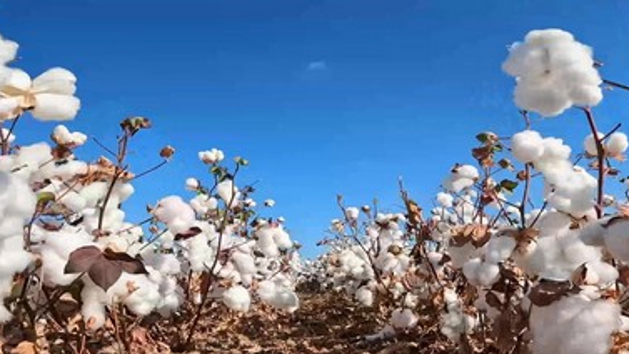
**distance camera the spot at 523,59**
28.3 in

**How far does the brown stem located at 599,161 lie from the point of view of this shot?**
32.1 in

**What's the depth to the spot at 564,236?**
30.1 in

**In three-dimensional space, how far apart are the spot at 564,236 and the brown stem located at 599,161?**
3.7 in

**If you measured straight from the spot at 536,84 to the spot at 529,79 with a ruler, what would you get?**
0.3 in

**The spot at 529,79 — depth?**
28.8 in

